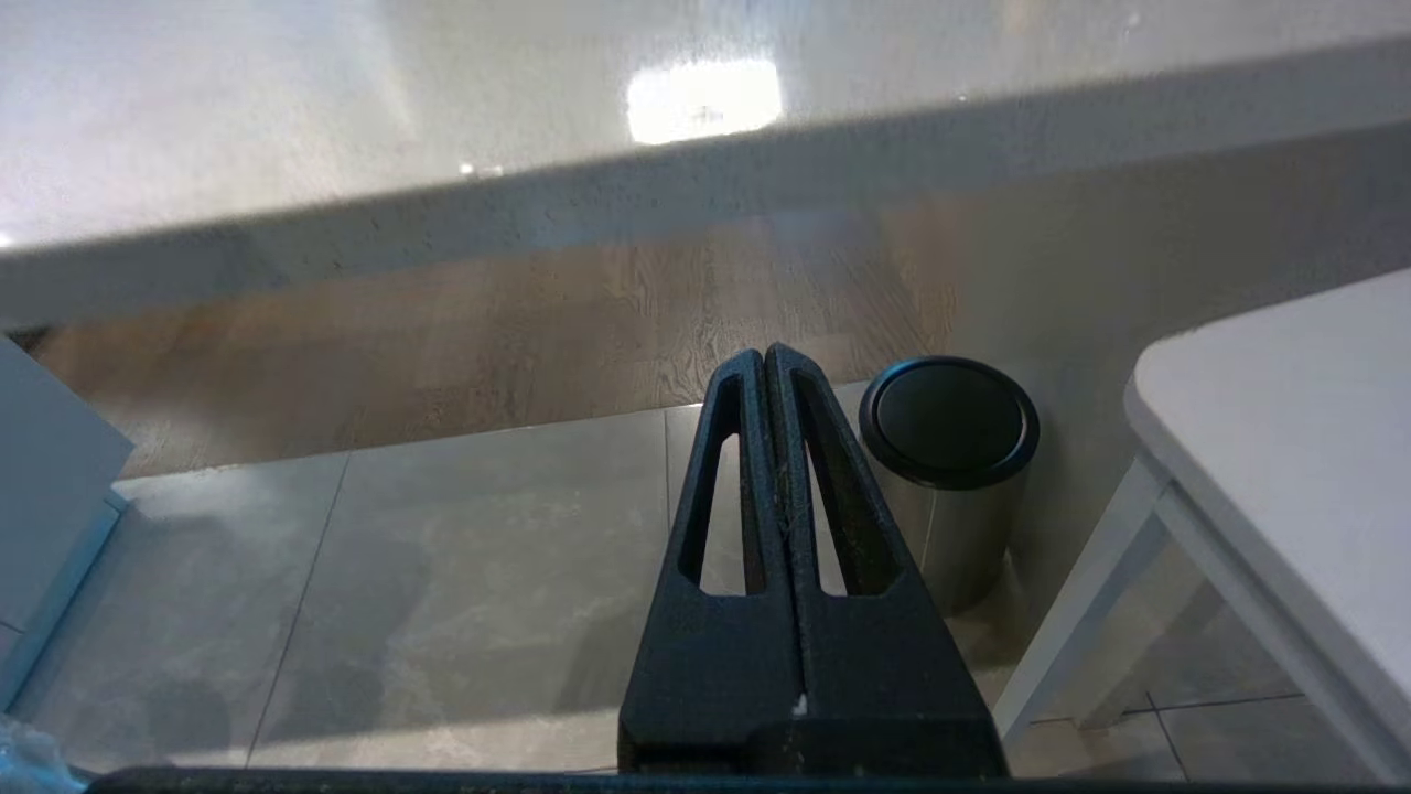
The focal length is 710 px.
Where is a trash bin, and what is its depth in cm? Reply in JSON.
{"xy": [948, 420], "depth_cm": 82.6}
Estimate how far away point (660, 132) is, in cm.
28.4
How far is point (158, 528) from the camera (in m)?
1.23
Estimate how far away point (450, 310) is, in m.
1.53
